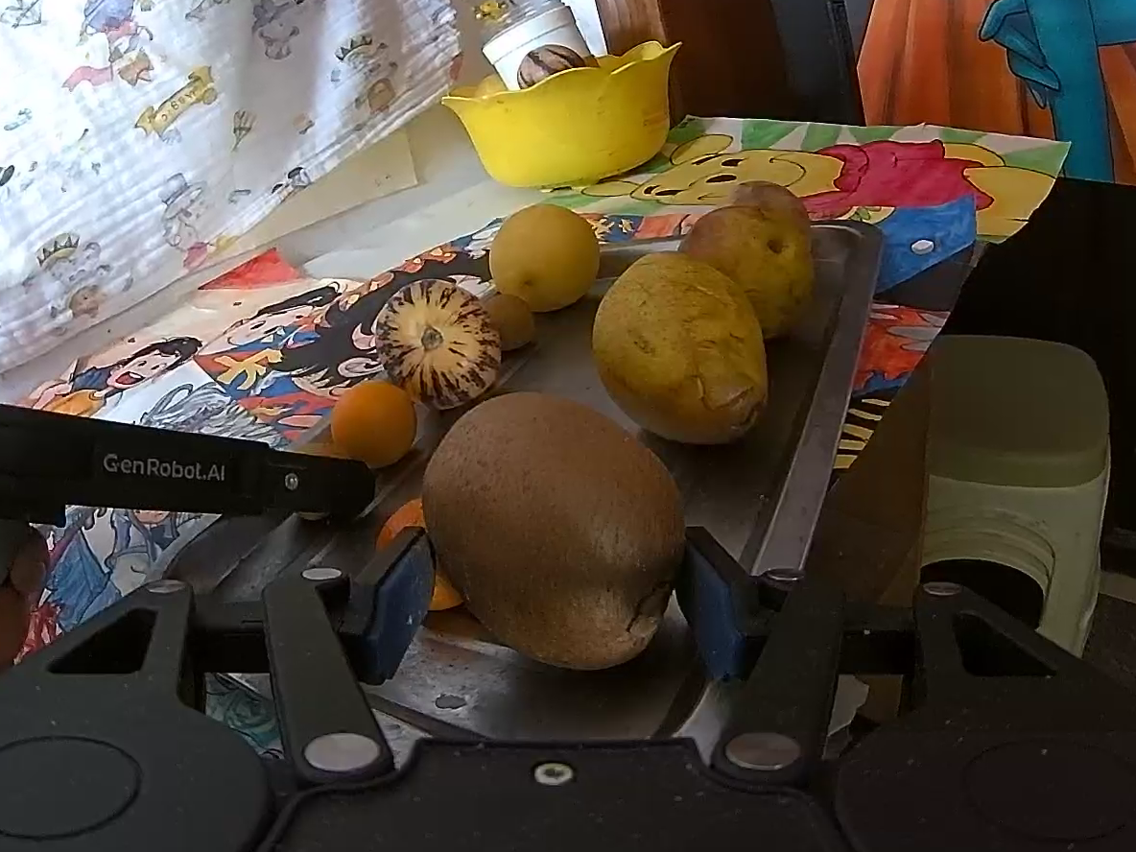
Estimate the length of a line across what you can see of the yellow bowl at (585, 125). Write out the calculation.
Actual size ≈ 16.5 cm
Opposite edges: (474, 143), (668, 101)
Size in the image = sqrt((668 - 474)^2 + (143 - 101)^2) = 198 px
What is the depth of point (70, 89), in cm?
40.1
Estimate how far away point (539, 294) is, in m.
0.345
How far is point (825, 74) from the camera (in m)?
0.762
